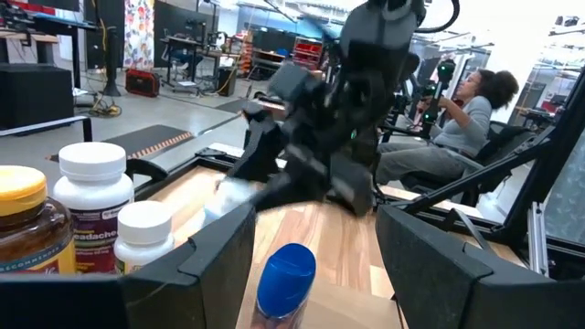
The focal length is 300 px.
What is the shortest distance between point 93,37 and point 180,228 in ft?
14.187

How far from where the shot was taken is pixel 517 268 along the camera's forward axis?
0.062m

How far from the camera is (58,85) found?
8.664ft

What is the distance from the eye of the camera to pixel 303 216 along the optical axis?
577 mm

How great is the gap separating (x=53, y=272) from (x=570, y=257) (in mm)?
840

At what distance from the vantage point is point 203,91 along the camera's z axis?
5.305 m

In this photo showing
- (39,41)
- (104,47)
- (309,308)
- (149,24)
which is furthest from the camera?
(149,24)

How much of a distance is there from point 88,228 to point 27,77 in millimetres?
3003

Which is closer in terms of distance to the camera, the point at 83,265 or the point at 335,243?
the point at 83,265

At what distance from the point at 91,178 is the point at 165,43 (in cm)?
547.7

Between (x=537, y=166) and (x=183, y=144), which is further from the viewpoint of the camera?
(x=183, y=144)

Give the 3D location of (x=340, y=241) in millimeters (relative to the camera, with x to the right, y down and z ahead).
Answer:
(81, 132, 520)

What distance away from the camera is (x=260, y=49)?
16.296 ft

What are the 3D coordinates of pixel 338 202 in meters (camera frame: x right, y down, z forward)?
(0.098, 0.079, 0.657)

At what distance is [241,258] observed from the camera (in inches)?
3.41

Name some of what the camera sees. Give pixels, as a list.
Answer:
- person (457, 110)

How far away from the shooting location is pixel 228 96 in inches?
213.64

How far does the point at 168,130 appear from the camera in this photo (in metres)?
3.343
